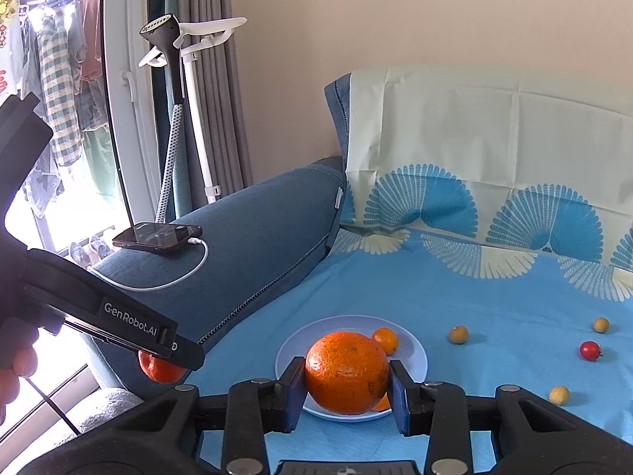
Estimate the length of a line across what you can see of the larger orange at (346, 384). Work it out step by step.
Real size: about 3.0 cm
Endpoints: (346, 332), (346, 414)
Apparent size = 414 - 332 = 82 px
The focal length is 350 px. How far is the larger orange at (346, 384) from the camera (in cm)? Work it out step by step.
Depth = focal length * real size / apparent size = 350 * 3.0 / 82 = 12.8 cm
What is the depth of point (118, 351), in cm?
33.4
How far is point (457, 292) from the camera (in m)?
0.596
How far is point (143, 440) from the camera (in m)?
0.059
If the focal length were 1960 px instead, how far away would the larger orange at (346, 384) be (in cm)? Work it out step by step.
Depth = focal length * real size / apparent size = 1960 * 3.0 / 82 = 71.7 cm
